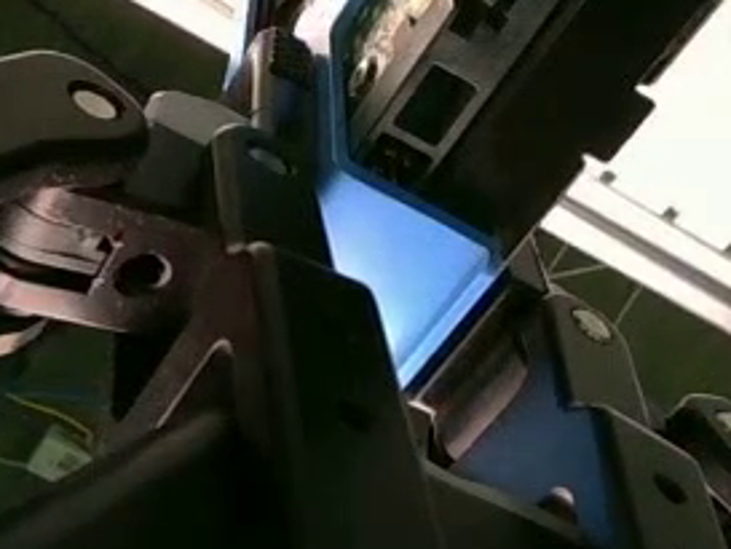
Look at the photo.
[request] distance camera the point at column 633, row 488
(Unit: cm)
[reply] About 9.9 centimeters from the camera.
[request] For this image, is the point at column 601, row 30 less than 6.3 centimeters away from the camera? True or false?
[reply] False.
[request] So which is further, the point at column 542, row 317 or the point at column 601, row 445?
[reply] Probably the point at column 542, row 317.
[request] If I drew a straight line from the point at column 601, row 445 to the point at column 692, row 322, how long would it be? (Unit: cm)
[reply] Somewhere around 159.0 centimeters.
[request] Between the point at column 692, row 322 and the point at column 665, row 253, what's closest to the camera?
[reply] The point at column 665, row 253 is closest.
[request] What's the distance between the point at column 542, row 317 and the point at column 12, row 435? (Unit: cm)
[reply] The distance is about 162.7 centimeters.
